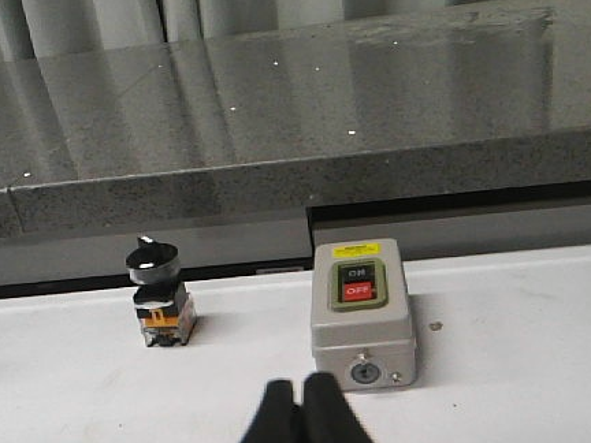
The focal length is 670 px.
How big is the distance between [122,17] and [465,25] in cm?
50.6

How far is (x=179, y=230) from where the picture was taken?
528mm

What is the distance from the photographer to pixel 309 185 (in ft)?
1.607

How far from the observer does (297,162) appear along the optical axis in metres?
0.484

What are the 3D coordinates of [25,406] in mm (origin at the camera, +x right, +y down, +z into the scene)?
(-170, 117, 423)

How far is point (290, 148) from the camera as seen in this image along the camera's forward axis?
511 mm

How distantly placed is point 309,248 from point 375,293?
146 millimetres

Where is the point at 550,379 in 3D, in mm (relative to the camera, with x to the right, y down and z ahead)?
(143, 89, 372)

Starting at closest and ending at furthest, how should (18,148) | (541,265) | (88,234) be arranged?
(541,265)
(88,234)
(18,148)

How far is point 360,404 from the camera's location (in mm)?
378

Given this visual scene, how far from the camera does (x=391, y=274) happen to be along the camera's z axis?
0.409 m

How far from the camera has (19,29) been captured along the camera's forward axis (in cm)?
105.0

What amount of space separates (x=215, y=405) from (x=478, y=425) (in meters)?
0.152

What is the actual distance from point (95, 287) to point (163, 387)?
0.547ft

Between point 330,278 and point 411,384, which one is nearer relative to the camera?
point 411,384

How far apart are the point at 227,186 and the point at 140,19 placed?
2.029 feet

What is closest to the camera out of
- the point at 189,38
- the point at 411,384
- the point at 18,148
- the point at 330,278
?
the point at 411,384

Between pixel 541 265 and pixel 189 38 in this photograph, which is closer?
pixel 541 265

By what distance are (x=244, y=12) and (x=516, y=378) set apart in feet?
2.629

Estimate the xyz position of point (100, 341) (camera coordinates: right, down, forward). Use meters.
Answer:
(-0.140, 0.086, 0.482)

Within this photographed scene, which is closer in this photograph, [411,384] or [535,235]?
[411,384]

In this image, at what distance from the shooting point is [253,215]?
0.516 m

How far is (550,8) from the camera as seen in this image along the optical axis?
876mm
